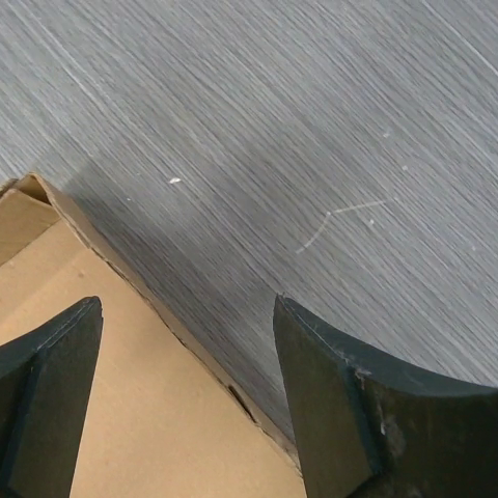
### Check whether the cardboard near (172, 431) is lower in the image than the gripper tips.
yes

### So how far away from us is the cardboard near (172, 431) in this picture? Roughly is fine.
approx. 23cm

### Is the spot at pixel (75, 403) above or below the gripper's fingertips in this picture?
below

